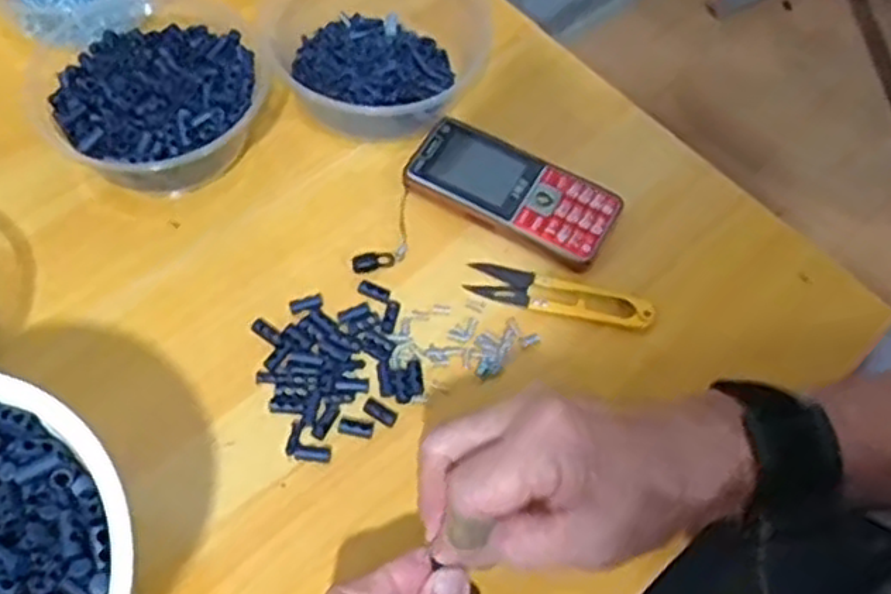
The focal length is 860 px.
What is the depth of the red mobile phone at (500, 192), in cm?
52.3
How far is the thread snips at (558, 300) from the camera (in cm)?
49.3
